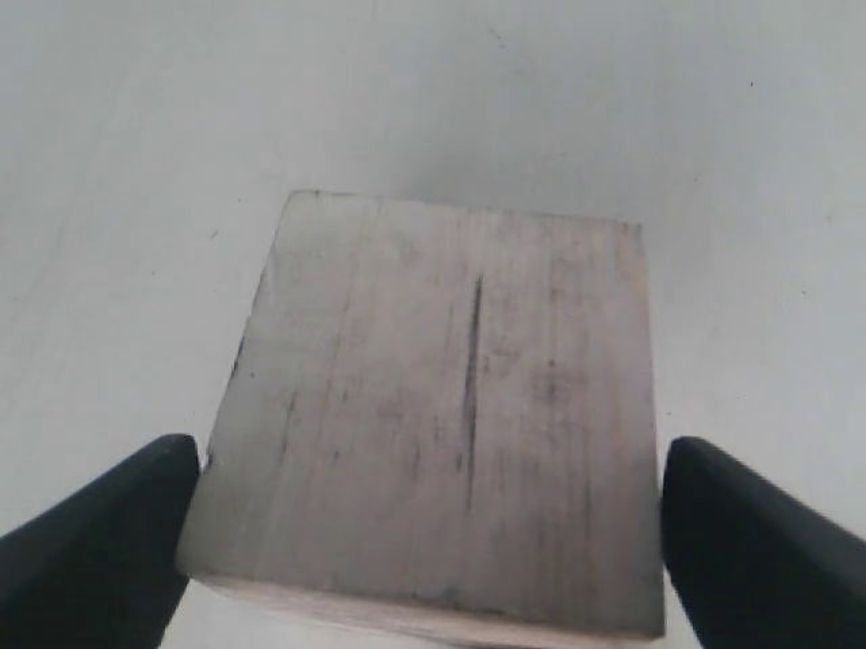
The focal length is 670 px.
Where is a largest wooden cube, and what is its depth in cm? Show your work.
Pixel: (447, 392)
Endpoints: (224, 399), (655, 443)
Size in the image = √((655 - 224)² + (443 - 399)²) = 433 px
Actual size ≈ 7.6 cm
Depth = focal length × actual size / size in the image = 670 × 7.6 / 433 = 11.8 cm
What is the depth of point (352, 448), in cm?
11.6
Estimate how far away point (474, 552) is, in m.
0.107
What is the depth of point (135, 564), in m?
0.085
